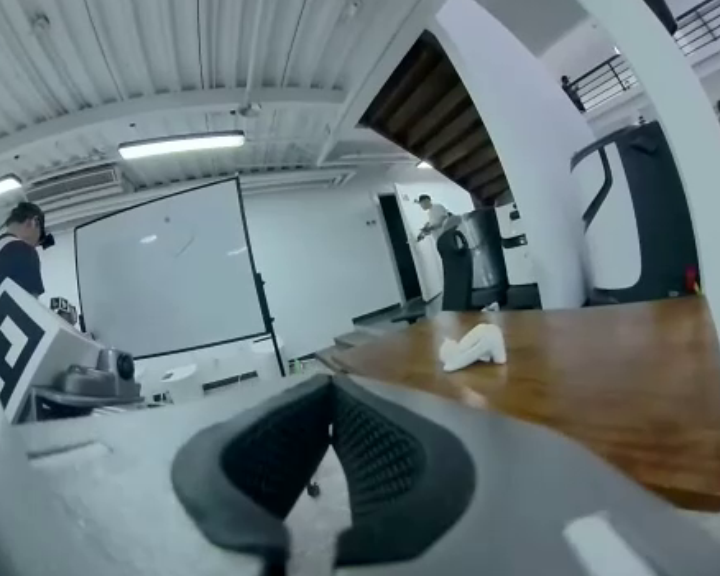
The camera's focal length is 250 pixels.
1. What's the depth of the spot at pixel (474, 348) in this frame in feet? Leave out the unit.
1.8
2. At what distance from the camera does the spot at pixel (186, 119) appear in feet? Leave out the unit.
5.7
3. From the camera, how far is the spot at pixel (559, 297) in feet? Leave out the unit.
4.3
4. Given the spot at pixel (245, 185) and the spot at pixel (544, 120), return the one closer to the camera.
spot at pixel (544, 120)
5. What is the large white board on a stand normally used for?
It is normally used for writing and drawing on with markers.
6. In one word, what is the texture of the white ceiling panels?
Ridged
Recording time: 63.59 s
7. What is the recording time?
The recording time is 63.59 s.
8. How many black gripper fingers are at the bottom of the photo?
Two fingers
